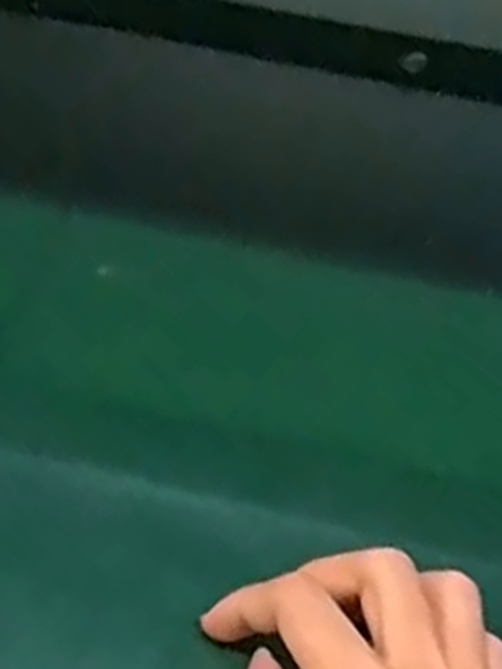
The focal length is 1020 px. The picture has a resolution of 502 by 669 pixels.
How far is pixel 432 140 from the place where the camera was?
66.5 cm

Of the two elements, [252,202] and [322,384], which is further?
[252,202]

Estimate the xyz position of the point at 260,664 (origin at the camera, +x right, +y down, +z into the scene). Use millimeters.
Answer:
(3, 117, 364)

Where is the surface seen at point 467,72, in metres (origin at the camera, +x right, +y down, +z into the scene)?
(0.136, -0.167, 0.664)

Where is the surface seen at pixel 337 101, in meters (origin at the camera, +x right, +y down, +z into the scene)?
(0.052, -0.143, 0.633)

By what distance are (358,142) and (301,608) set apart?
0.376m

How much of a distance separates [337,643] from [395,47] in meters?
0.441

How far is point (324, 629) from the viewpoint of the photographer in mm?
334

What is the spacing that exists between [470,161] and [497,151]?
0.019 meters

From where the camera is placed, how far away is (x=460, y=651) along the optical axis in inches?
13.51

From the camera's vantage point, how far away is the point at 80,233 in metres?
0.540

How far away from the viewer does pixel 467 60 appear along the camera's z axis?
662mm

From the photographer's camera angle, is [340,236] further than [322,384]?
Yes

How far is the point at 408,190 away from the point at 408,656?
40.4 centimetres

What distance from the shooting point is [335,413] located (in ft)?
1.545

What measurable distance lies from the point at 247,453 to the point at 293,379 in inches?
1.75

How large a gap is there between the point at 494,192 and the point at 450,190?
0.033 metres

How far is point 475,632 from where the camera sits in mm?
351

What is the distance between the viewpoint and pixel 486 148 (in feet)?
2.236

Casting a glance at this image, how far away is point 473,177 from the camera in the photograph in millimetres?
691
